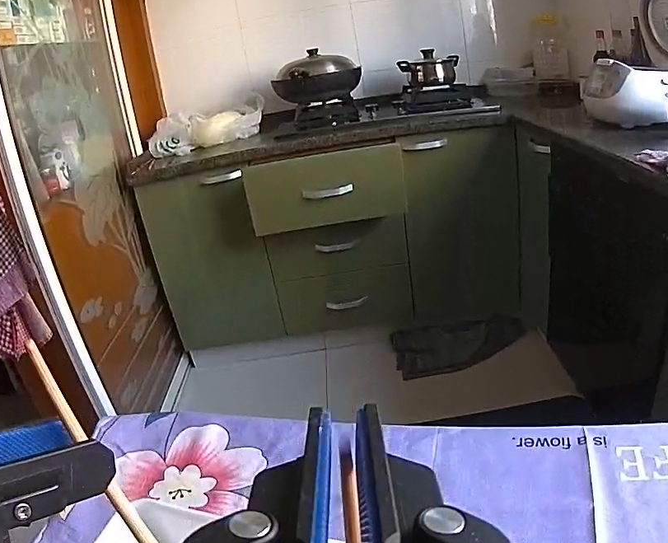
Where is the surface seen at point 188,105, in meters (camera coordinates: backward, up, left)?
(-1.981, 0.695, 0.604)

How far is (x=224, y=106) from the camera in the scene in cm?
199.1

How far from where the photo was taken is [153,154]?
1.733 metres

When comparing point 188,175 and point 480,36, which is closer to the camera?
point 188,175

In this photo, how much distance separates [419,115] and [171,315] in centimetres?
114.7

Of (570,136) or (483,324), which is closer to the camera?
(570,136)

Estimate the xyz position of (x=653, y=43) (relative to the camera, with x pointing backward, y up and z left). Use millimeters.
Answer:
(-1169, 689, -934)

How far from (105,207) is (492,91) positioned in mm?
1528

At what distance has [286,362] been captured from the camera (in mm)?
1846

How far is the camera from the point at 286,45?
1904 millimetres

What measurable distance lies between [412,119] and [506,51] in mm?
761

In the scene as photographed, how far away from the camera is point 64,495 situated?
121 mm

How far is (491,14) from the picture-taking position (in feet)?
6.128

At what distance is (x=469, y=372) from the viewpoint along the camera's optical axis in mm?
1628

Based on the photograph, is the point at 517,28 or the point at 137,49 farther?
the point at 517,28

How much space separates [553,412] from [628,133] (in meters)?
0.814

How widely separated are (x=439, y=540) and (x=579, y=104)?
5.894 feet

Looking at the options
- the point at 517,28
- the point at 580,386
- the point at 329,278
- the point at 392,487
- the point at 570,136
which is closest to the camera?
the point at 392,487

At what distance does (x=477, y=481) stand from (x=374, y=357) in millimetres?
1437

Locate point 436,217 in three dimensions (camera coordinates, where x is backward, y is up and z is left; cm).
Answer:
(-163.0, 17.6, -33.5)

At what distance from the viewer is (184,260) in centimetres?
168.8

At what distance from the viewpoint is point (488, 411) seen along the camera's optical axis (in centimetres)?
143.2

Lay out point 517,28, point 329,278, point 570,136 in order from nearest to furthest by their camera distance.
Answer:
point 570,136
point 329,278
point 517,28
